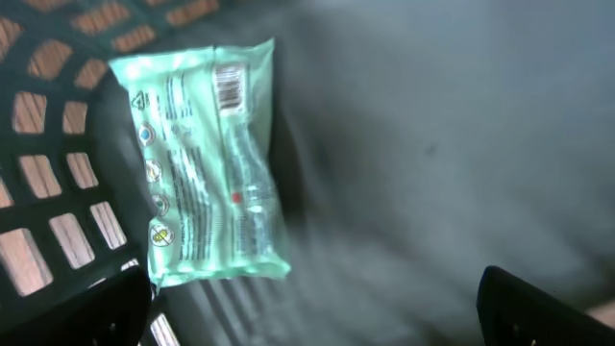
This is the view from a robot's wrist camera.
Q1. Should the gripper move down or up in the image to stay away from the green printed packet?
A1. down

Q2. If the gripper wants to steer clear of the barcode, which way should it move laterally?
A2. right

Q3. Compared with the gripper, is the green printed packet farther left? Yes or no?
A3. yes

